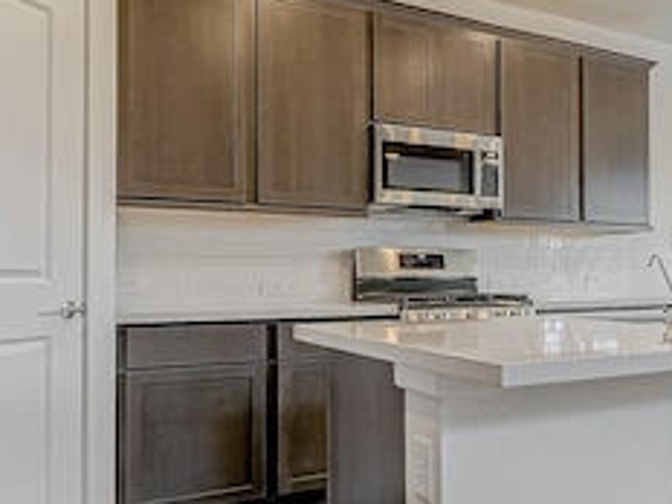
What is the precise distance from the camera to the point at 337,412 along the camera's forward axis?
2247mm

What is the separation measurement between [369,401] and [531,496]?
0.49 metres

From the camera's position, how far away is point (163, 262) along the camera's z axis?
382 centimetres

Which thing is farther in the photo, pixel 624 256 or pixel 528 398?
pixel 624 256

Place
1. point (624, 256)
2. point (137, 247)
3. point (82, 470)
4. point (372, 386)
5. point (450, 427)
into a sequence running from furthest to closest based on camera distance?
point (624, 256) > point (137, 247) > point (82, 470) > point (372, 386) > point (450, 427)

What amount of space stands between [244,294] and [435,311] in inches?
35.8

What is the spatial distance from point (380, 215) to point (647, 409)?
2.45m

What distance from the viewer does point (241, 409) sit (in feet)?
11.2

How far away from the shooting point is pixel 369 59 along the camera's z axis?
3.83 meters

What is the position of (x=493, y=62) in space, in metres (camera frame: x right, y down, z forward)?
(0.87, -1.04, 4.15)

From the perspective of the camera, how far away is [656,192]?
507cm

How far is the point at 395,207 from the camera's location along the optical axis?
12.8ft

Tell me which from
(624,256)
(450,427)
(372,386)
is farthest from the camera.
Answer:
(624,256)

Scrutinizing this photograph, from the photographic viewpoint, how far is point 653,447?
1821 millimetres

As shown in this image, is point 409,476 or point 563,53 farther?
point 563,53

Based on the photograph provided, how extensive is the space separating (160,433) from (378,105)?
5.66 ft

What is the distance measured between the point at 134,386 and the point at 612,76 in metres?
3.12

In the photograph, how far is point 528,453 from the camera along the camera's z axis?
168 centimetres

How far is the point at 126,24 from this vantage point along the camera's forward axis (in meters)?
3.34

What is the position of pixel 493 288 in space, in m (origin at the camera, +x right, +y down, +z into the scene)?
(0.94, 0.21, 4.52)

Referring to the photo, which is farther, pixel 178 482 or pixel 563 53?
pixel 563 53

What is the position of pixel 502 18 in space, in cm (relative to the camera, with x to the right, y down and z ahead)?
(102, -141, 456)

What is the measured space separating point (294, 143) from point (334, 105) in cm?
27
